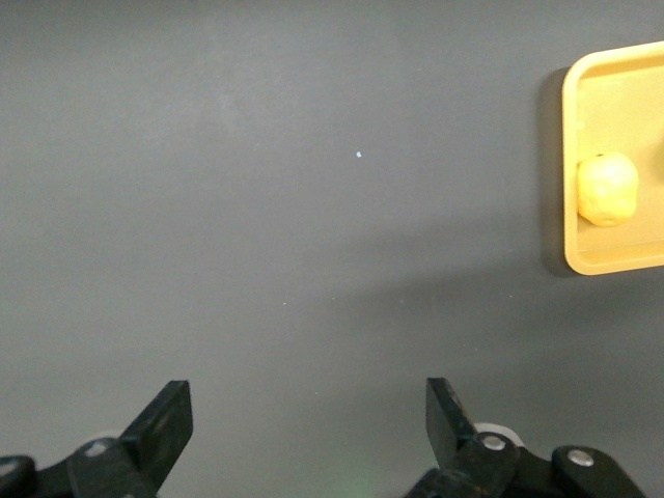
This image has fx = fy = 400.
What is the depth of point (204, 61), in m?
0.474
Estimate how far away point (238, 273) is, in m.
0.540
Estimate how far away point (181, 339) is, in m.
0.565
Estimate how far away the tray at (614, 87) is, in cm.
47.8
